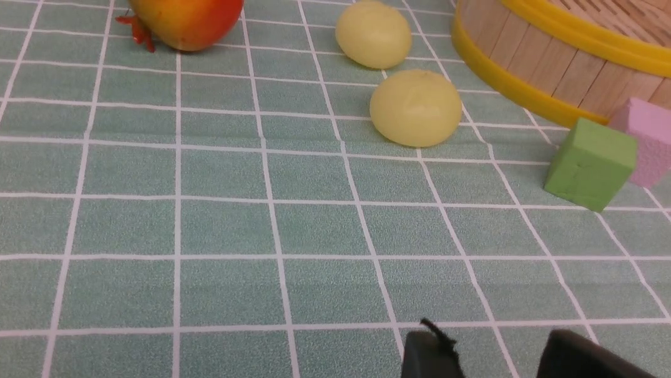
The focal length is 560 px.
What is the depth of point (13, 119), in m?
0.315
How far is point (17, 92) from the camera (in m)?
0.331
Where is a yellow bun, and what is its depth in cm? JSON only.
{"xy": [414, 105], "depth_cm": 33.3}
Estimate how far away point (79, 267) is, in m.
0.252
